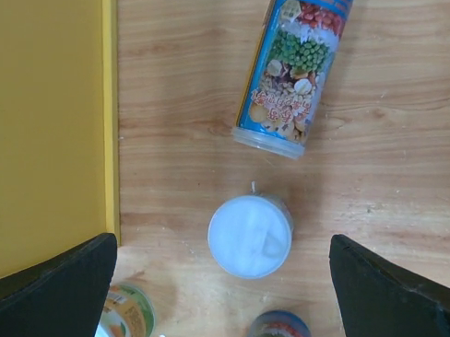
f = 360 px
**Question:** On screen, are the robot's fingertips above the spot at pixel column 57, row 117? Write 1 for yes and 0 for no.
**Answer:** 0.

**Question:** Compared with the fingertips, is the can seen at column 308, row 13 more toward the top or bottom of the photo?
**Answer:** The can seen at column 308, row 13 is closer to the top edge than the fingertips.

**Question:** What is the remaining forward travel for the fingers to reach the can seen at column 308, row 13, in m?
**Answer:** Looks like 0.202 metres.

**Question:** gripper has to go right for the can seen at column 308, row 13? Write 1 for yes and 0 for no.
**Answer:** 1

